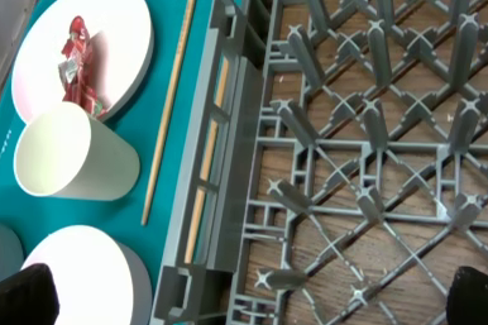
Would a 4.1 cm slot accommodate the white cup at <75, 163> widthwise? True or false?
False.
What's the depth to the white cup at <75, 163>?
~31.9 cm.
